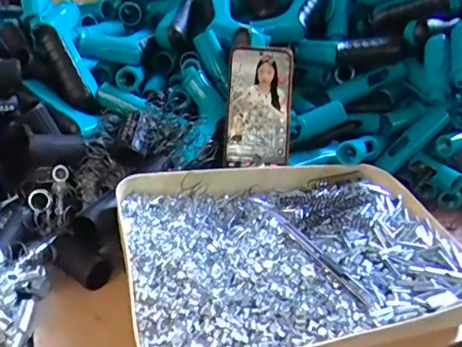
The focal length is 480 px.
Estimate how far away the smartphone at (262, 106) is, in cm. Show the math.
Edges: (262, 48), (255, 165)
True size across the line of sight ≈ 14.9 cm
Size in pixels = √((262 − 255)² + (165 − 48)²) = 117 px
Depth = focal length × true size / size in pixels = 480 × 14.9 / 117 = 61.1 cm
